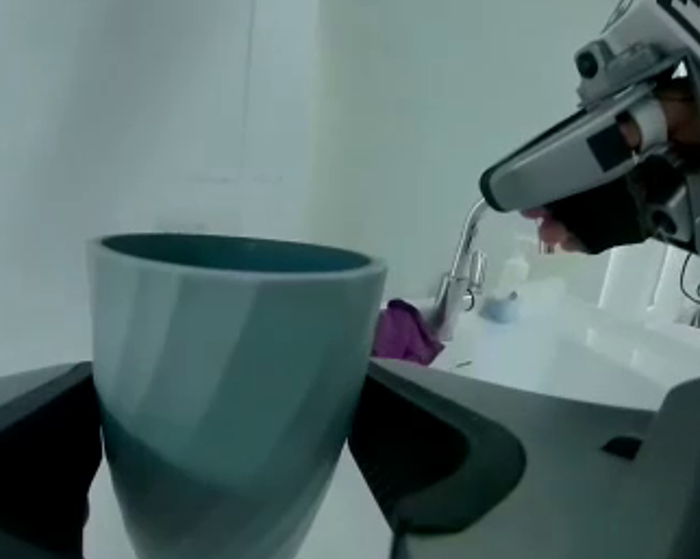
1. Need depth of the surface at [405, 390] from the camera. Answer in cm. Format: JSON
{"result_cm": 7.7}
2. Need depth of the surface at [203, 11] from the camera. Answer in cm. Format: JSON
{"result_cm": 29.6}
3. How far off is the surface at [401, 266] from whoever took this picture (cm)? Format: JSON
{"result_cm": 76.8}
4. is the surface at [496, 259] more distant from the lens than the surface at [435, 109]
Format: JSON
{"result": true}
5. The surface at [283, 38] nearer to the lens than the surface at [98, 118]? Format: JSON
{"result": false}
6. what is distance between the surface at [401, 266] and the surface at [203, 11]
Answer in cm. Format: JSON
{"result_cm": 63.0}
